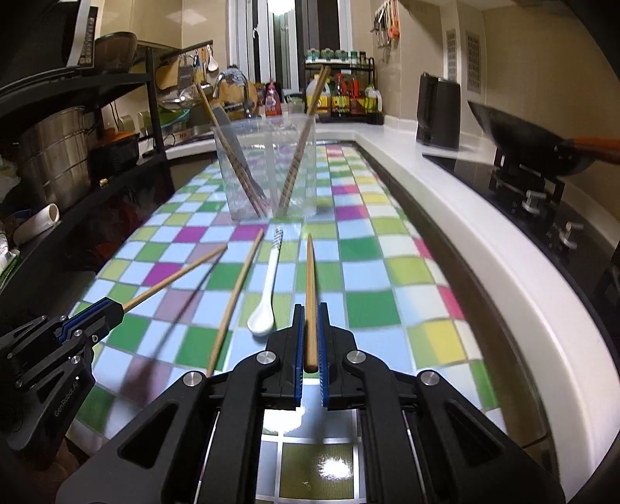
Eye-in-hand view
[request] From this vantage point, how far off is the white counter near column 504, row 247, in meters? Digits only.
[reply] 0.195
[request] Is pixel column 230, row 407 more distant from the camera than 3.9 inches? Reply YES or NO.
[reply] NO
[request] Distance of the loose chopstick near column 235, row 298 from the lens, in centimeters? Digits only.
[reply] 23.2
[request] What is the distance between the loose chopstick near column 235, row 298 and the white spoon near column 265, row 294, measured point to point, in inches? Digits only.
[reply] 1.3
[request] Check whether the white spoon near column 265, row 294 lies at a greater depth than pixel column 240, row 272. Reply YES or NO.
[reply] NO
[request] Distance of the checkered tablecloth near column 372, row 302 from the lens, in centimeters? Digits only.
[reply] 22.2
